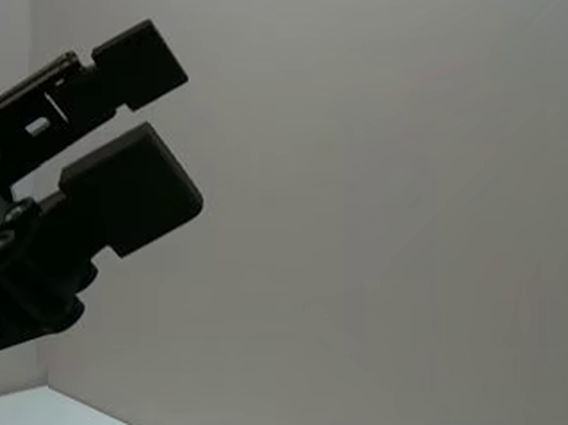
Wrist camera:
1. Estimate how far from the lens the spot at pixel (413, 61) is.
54 centimetres.
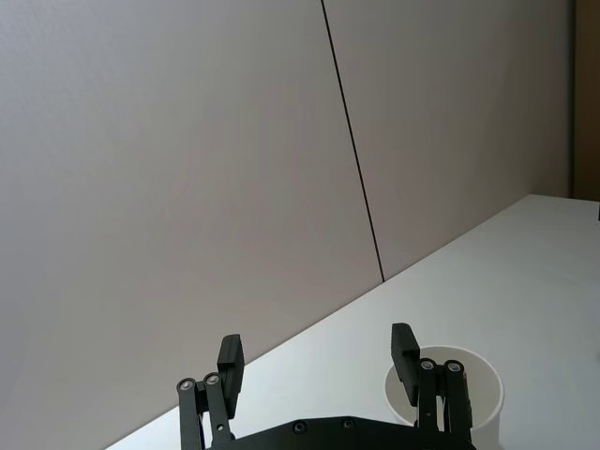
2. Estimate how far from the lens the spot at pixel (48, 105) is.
37 centimetres.
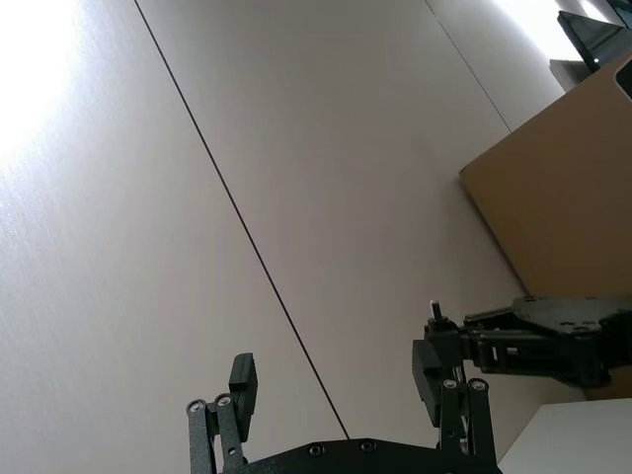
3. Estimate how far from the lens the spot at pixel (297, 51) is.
80 centimetres.
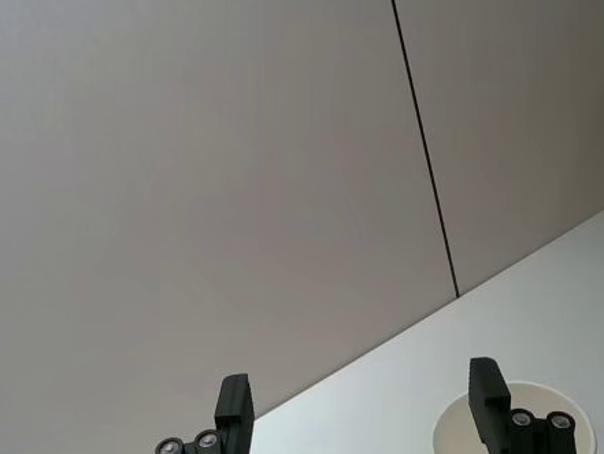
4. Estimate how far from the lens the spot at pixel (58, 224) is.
43 centimetres.
